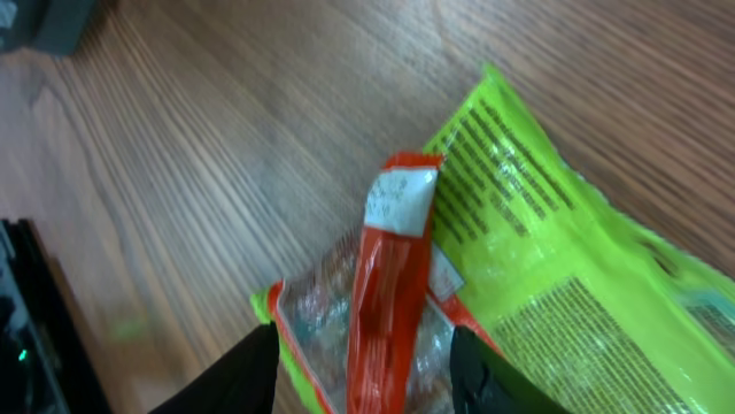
| lateral correction for the green packet at (603, 311) | Right 8.1 centimeters. |
| jaw tip to the red packet at (392, 277) distance | 4.4 centimeters. |
| remaining stroke from the gripper tips to the green packet at (603, 311) | 2.8 centimeters. |
